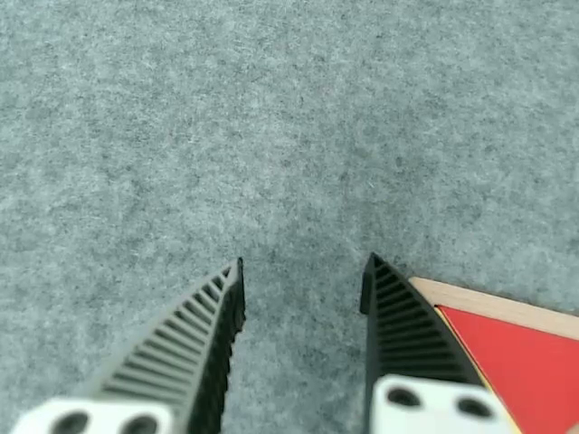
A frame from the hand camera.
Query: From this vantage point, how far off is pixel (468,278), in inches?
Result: It's roughly 6.6 in from the lens.
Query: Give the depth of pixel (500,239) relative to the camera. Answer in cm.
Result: 17.2 cm or so.
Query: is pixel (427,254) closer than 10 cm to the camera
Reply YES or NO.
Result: NO
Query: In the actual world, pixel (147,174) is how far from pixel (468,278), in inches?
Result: Roughly 5.4 in in a straight line.
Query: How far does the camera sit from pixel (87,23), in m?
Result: Approximately 0.182 m.
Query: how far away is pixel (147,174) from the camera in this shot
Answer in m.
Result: Around 0.167 m.
